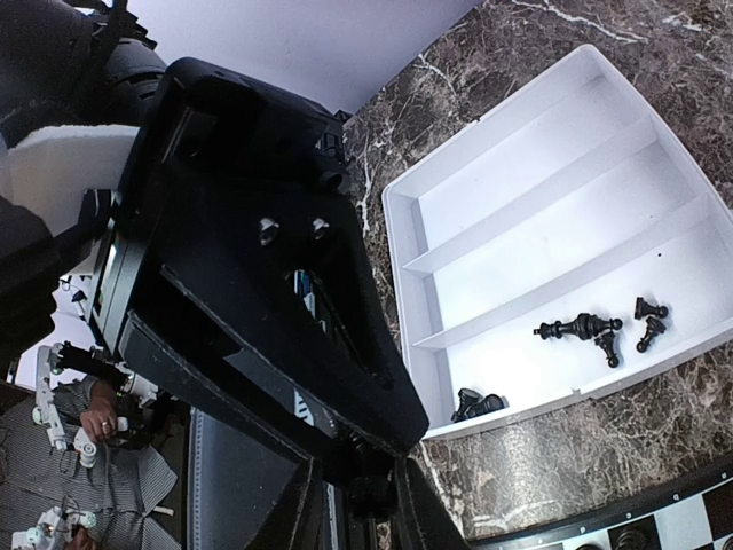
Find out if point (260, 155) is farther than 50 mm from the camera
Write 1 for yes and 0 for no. 1
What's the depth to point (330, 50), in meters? 0.606 m
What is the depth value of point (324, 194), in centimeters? 12.3 cm
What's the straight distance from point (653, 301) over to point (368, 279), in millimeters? 221 mm
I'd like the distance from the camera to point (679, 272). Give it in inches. 8.0 in
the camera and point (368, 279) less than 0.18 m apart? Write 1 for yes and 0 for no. 1
